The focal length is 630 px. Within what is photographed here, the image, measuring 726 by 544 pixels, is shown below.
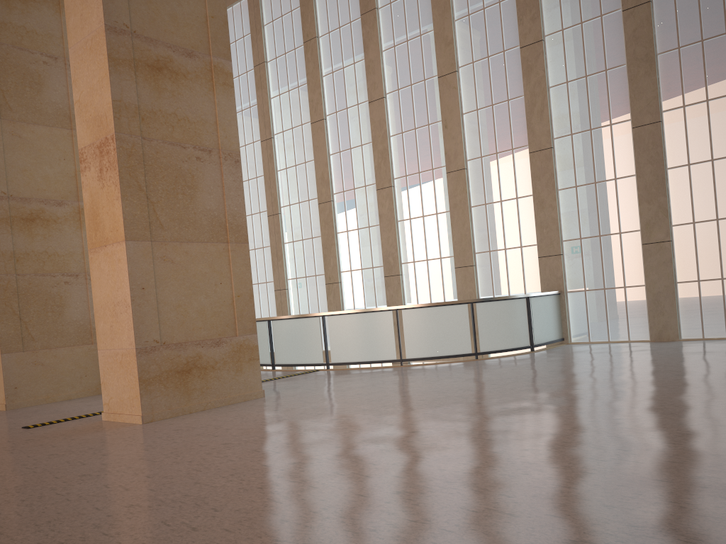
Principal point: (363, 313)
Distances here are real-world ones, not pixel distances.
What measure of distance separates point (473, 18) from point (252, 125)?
39.7ft

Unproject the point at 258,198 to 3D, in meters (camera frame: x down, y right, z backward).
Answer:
(-5.46, -4.99, -29.93)

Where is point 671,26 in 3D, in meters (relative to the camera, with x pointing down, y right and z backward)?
(-8.26, 8.89, -18.07)

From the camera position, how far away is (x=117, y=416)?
12539mm

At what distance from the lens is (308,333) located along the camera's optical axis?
19541 millimetres

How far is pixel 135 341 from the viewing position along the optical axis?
12.0 metres

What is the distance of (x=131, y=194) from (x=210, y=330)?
318cm

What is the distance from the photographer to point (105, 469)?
27.5 feet

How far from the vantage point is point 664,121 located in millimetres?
18355

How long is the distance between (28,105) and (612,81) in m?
17.0

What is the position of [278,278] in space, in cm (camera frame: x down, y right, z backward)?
(-160, -395, -2924)

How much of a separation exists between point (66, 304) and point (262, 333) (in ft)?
20.1

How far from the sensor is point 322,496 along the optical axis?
20.7 feet

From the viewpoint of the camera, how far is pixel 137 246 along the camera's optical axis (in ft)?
39.8

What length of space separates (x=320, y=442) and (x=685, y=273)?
14036mm

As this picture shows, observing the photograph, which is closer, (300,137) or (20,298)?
(20,298)

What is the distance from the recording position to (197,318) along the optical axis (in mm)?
13120

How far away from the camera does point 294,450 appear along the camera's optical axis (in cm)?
855

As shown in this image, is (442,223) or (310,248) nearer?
(442,223)

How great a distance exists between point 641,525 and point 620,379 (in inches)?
310

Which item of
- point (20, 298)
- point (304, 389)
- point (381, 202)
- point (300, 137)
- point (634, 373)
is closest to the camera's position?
point (634, 373)

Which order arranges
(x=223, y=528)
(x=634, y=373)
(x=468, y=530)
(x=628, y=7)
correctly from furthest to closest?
(x=628, y=7), (x=634, y=373), (x=223, y=528), (x=468, y=530)

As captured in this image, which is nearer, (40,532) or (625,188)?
(40,532)
